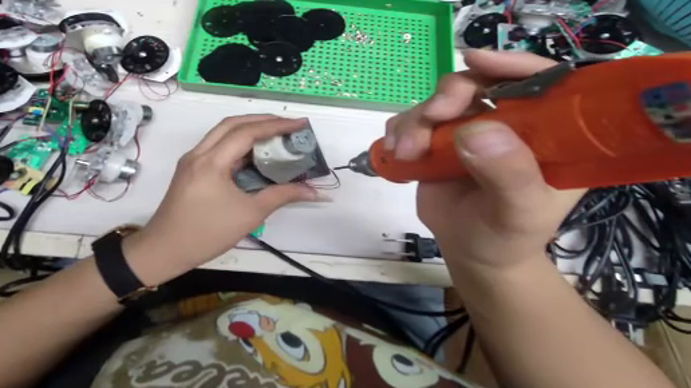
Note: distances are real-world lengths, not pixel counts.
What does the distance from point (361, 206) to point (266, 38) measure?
0.707 ft

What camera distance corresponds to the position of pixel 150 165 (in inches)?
14.09

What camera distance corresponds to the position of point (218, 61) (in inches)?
14.22

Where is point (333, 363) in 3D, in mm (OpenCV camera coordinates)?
(-10, 111, 276)

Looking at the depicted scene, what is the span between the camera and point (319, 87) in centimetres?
38.8

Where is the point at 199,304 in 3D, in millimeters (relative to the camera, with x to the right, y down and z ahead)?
(-106, 103, 343)

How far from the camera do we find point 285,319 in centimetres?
29.4

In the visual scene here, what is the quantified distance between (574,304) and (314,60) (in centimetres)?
28.5

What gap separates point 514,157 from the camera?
158 millimetres

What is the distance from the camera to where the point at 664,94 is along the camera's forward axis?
12.1 centimetres

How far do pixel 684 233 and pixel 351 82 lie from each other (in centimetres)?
29.3

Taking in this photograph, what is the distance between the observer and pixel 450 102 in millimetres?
181

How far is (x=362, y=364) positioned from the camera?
27.8cm

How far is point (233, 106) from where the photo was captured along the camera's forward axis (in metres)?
0.371

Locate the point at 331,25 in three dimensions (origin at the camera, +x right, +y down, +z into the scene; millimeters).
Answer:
(-7, -210, 388)
